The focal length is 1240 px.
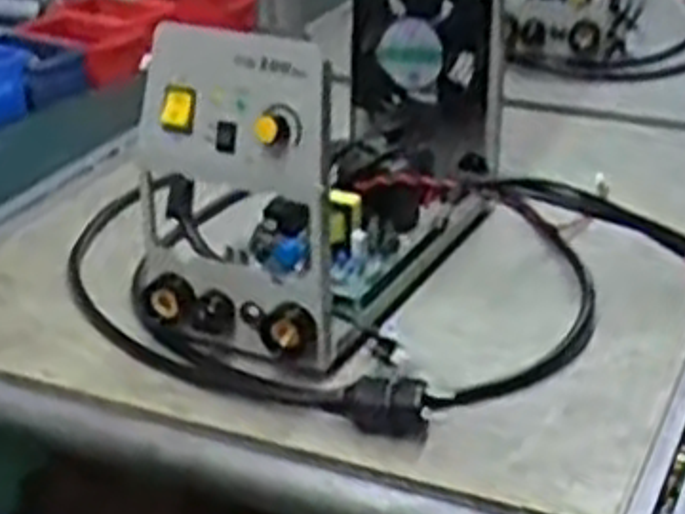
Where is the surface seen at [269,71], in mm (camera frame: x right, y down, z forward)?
(-48, -120, 806)

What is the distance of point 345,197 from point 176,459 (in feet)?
0.843

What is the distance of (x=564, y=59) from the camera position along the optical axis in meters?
1.483

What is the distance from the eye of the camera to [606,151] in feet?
4.581

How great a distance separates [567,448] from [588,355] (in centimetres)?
9.5

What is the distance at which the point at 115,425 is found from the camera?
87.2cm

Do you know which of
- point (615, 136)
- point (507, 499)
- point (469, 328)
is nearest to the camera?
point (507, 499)

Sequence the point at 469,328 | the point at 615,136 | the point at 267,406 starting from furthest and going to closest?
1. the point at 615,136
2. the point at 469,328
3. the point at 267,406

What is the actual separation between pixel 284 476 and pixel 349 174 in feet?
0.984

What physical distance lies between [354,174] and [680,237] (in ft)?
0.891

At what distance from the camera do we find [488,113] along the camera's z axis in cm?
105.6

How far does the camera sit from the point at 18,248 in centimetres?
110.7

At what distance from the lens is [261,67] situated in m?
0.810

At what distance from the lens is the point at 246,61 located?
2.671 feet

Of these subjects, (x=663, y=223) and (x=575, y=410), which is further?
(x=663, y=223)

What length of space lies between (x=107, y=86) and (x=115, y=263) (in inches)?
20.25

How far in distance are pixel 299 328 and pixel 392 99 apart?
34.0 centimetres

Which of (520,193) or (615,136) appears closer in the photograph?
(520,193)

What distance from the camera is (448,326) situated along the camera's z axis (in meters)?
0.953

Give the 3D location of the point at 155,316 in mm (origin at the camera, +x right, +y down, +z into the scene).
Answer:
(-139, 44, 914)

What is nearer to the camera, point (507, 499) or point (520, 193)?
point (507, 499)

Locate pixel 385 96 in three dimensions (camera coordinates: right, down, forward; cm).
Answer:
(3.9, -14.7, 113.3)

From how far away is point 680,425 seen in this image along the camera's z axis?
85.1cm
